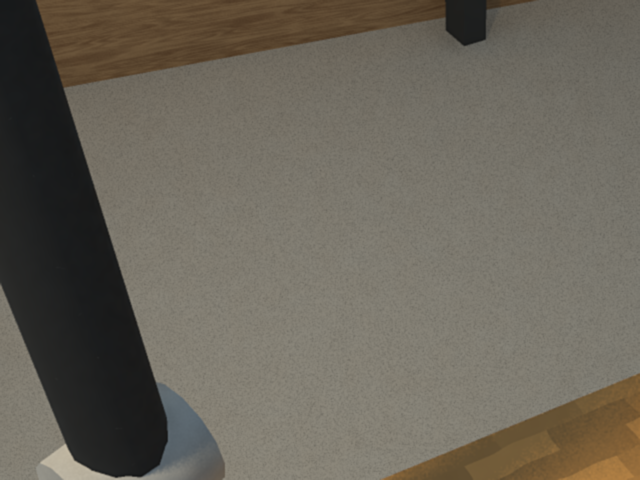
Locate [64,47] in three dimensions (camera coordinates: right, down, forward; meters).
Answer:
(-0.689, -0.519, 2.813)

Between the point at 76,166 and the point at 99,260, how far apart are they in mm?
42

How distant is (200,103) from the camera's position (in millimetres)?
2762

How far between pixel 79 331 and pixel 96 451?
7.1cm

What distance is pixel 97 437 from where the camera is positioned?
0.455m

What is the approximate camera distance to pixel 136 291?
2207 millimetres

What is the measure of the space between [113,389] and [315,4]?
2554mm

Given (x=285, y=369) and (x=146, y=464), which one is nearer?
(x=146, y=464)

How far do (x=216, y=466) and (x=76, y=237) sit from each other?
0.156 m

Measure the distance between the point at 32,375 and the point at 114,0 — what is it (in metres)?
1.151

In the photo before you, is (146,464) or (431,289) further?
(431,289)

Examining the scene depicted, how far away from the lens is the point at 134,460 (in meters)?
0.469

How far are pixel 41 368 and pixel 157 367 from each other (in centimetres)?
161.8

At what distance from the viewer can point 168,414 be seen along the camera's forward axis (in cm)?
49.3

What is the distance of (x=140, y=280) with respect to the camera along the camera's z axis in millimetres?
2233

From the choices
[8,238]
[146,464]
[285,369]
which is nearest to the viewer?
[8,238]

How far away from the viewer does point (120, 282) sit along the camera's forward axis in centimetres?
43.3

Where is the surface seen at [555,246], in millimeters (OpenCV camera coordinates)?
(497, 14, 2203)

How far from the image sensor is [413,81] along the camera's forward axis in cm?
275.5

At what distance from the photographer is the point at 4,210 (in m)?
0.381

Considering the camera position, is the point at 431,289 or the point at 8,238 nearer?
the point at 8,238

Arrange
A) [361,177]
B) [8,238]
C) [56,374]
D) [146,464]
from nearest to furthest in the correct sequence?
[8,238] → [56,374] → [146,464] → [361,177]

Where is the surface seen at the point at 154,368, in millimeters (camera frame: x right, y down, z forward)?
(-322, 250, 2029)
